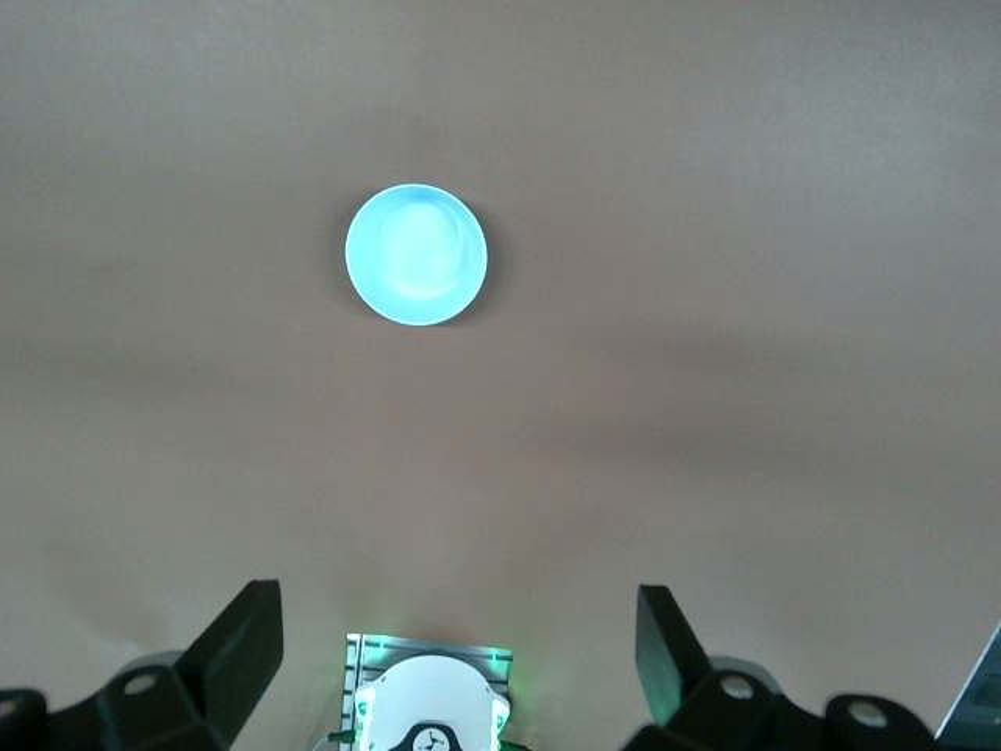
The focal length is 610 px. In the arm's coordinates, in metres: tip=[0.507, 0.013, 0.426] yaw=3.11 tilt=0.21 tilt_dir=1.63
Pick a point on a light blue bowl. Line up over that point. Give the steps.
Light blue bowl: at (415, 251)
Spot straight below the gripper: (479, 295)
Offset right in the picture: about -0.059 m
Offset up in the picture: about 0.042 m
Picture right, in the arm's axes = (cos(yaw), sin(yaw)) = (cos(3.11), sin(3.11)) = (-1.000, 0.032)
Picture up, in the arm's axes = (-sin(yaw), cos(yaw)) = (-0.032, -1.000)
Move = offset right * picture right + offset up * picture up = -0.059 * (-1.000, 0.032) + 0.042 * (-0.032, -1.000) = (0.058, -0.044) m
New position = tip + move = (0.507, 0.013) + (0.058, -0.044) = (0.565, -0.031) m
Length of the move = sqrt(0.058^2 + (-0.044)^2) = 0.073 m
Lined up before the move (within 0.02 m)? 0.073 >= 0.02, so no
